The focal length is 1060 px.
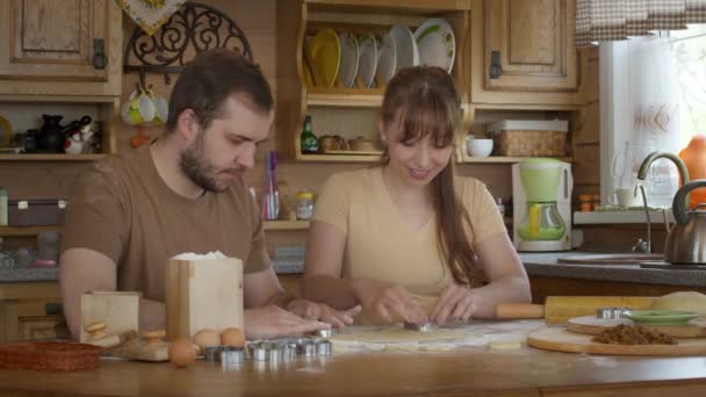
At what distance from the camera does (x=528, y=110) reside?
5.01 m

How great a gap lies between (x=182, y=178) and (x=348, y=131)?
2.57 meters

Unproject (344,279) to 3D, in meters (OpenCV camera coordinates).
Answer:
(-0.02, 0.19, 2.48)

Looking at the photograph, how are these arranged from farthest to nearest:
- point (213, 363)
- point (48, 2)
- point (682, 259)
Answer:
point (48, 2) → point (682, 259) → point (213, 363)

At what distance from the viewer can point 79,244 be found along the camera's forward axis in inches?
79.5

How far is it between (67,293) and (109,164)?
13.0 inches

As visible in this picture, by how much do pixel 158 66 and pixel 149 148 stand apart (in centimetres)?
225

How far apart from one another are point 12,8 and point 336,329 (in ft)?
8.35

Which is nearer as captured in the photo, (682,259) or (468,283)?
(468,283)

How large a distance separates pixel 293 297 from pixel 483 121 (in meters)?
2.81

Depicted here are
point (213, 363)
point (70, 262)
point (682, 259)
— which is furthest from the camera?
point (682, 259)

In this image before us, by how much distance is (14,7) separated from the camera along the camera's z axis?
401cm

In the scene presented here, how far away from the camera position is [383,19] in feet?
15.5

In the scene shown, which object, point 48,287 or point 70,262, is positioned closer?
point 70,262

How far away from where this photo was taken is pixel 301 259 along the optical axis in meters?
4.36

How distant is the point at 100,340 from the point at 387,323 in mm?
738

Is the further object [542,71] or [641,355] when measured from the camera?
[542,71]

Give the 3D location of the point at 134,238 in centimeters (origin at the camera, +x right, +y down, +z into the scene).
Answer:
(-44, 8, 215)

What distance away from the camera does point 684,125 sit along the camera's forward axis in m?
4.44

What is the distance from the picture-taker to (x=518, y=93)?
15.4 feet

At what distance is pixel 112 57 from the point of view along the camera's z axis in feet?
13.4

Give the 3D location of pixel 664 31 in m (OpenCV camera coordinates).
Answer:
(1.31, -0.70, 4.47)

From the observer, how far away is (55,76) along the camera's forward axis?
4.03 meters
